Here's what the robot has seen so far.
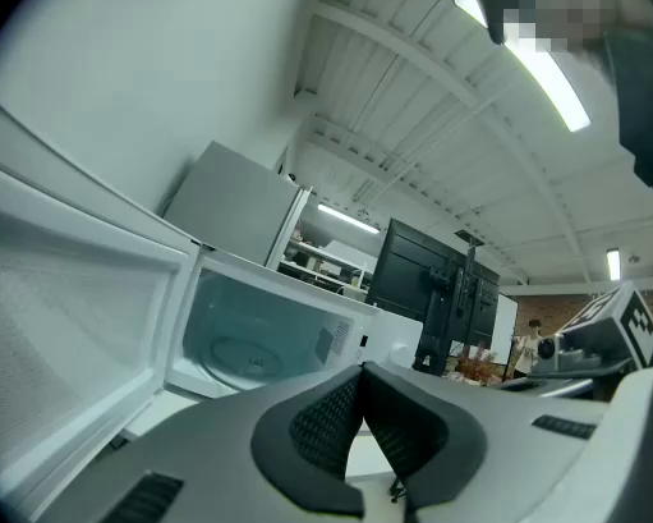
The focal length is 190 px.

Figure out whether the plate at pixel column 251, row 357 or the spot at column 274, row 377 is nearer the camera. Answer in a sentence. Between the plate at pixel column 251, row 357 and the spot at column 274, row 377, the nearer to the camera turns out to be the spot at column 274, row 377.
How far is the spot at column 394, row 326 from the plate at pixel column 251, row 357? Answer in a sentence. A straight line from the spot at column 394, row 326 to the plate at pixel column 251, row 357 would be 35.3 cm long.
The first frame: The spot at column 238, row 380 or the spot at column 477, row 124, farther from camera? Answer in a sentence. Given the spot at column 238, row 380 and the spot at column 477, row 124, the farther one from the lens is the spot at column 477, row 124.
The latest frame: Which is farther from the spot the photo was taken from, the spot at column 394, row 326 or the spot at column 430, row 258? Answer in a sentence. Of the spot at column 394, row 326 and the spot at column 430, row 258, the more remote from the camera is the spot at column 430, row 258.
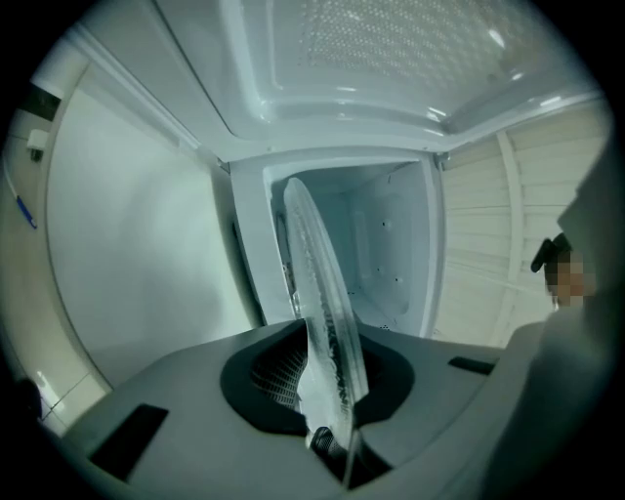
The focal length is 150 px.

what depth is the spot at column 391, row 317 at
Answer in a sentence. The depth of the spot at column 391, row 317 is 24.5 cm.
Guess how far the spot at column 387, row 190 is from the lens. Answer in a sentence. The depth of the spot at column 387, row 190 is 21.2 cm.
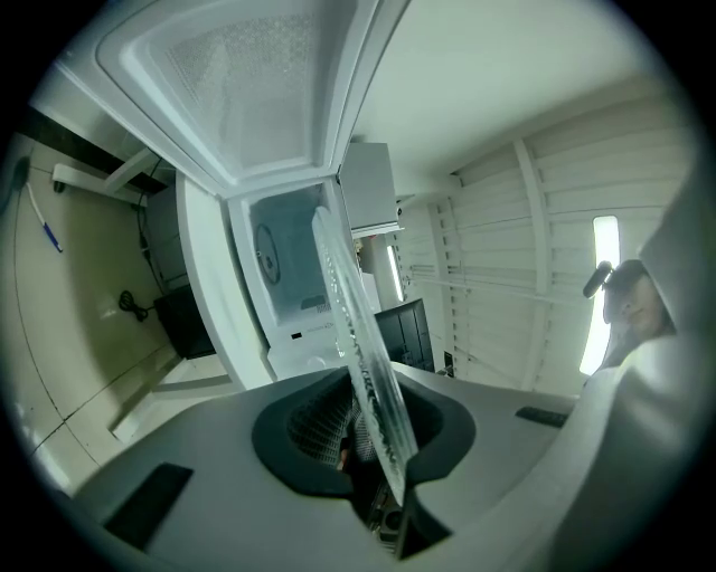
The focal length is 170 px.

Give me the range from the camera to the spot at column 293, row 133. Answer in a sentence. The depth of the spot at column 293, row 133 is 17.3 cm.
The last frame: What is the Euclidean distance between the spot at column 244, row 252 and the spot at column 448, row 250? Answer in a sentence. The vector from the spot at column 244, row 252 to the spot at column 448, row 250 has a length of 276.5 cm.
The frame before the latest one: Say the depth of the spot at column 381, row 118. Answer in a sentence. The camera's distance to the spot at column 381, row 118 comes out to 8.1 cm.
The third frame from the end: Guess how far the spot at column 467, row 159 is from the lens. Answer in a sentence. The spot at column 467, row 159 lies at roughly 172.7 cm from the camera.
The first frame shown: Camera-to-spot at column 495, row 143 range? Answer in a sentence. The spot at column 495, row 143 lies at roughly 136.7 cm from the camera.
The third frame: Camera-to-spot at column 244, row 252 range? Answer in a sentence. By my estimate, the spot at column 244, row 252 is 30.2 cm from the camera.
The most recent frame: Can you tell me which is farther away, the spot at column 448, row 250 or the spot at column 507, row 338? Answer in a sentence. Looking at the spot at column 448, row 250 and the spot at column 507, row 338, the one further back is the spot at column 448, row 250.
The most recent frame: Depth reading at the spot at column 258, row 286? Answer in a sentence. The spot at column 258, row 286 appears at a camera distance of 32.3 cm.
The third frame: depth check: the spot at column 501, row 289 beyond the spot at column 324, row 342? Yes
